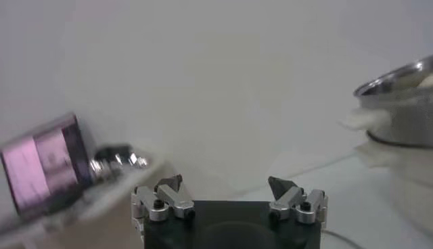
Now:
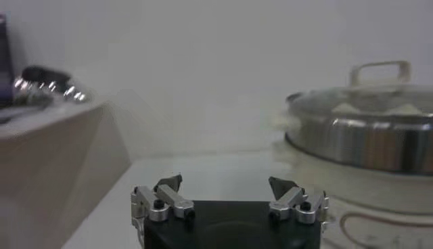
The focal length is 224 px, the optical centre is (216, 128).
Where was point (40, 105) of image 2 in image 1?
[112, 178]
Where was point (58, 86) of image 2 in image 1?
[122, 157]
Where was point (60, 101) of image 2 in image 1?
[127, 171]
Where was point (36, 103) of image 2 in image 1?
[109, 178]
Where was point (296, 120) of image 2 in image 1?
[381, 113]
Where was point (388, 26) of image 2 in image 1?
out of view
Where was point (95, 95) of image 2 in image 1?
[156, 157]
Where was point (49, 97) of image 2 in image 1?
[117, 169]
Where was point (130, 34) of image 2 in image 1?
[171, 91]
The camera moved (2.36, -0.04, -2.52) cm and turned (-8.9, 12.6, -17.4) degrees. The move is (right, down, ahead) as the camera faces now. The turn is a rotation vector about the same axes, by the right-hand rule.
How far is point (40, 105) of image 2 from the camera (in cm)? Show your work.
In image 1: (112, 178)
Lens distortion: small
Corrected for the turn = (112, 178) rotated by (8.9, -12.6, 17.4) degrees = (40, 102)
Parallax in y = 102 − 105 = -3 px, too small to triangulate
Depth ≈ 60.2 cm
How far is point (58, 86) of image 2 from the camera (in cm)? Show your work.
In image 1: (122, 157)
Lens distortion: small
Corrected for the turn = (122, 157) rotated by (8.9, -12.6, 17.4) degrees = (58, 82)
Parallax in y = 82 − 86 = -4 px, too small to triangulate
Depth ≈ 63.2 cm
